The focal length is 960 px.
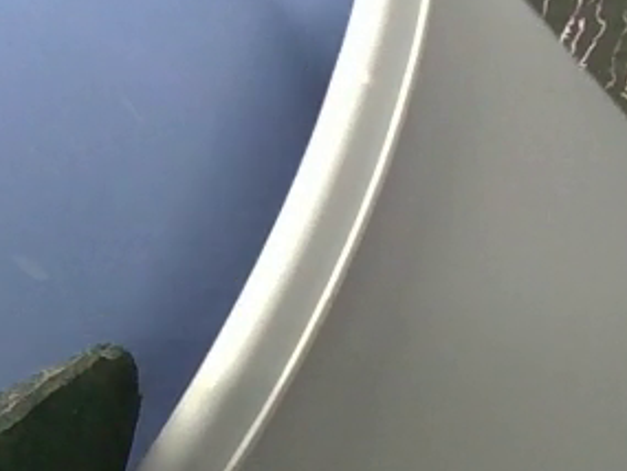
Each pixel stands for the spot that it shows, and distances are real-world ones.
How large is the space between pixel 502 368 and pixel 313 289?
55mm

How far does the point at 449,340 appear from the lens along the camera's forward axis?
0.175 meters

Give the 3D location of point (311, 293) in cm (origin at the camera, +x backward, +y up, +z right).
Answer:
(-15.0, -0.9, 0.0)

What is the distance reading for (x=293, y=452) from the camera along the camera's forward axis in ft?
0.523

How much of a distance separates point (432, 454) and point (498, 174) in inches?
2.18

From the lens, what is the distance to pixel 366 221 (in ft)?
0.501

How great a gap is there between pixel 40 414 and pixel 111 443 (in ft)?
0.080

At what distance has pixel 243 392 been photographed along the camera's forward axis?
0.147m

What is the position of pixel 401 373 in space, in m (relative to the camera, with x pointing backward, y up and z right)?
(-0.170, -0.025, 0.016)

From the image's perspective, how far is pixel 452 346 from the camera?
0.578ft

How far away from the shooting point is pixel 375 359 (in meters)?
0.164

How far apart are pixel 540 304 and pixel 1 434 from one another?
11.3 cm

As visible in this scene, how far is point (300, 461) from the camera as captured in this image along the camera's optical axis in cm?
16.1

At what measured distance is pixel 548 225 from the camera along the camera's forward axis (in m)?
0.191

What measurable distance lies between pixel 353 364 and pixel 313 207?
29 millimetres

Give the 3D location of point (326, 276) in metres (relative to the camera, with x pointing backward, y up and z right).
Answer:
(-0.151, -0.006, 0.003)

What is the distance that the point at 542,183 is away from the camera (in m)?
0.191
